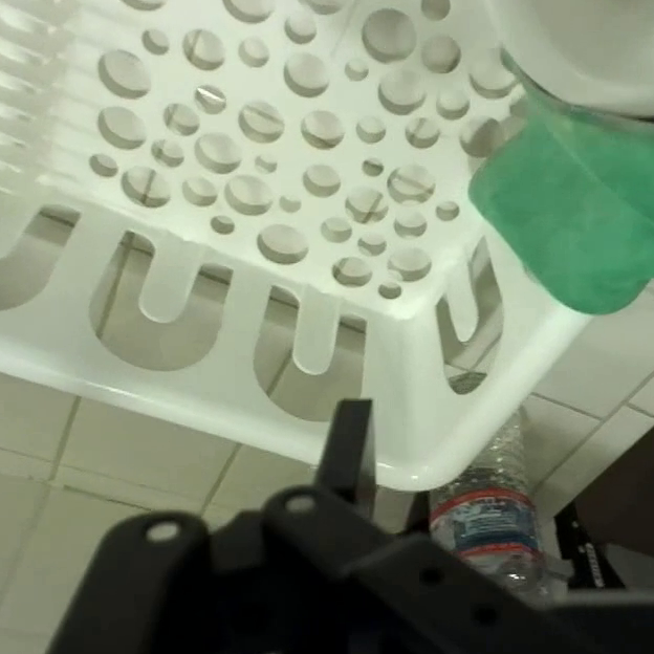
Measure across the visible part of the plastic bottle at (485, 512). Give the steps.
Real size ~ 5.8 cm
Endpoints: (431, 521), (532, 505)
Size in the image = sqrt((532 - 431)**2 + (521 - 505)**2) = 102 px
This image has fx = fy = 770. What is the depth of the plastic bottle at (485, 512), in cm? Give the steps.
Distance from the camera = focal length * real size / size in the image = 770 * 5.8 / 102 = 43.8 cm
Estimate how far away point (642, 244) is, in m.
0.280
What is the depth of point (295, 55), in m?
0.354
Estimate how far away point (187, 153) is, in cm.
38.5
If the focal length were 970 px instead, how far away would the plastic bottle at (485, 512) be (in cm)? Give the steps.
Distance from the camera = focal length * real size / size in the image = 970 * 5.8 / 102 = 55.2 cm
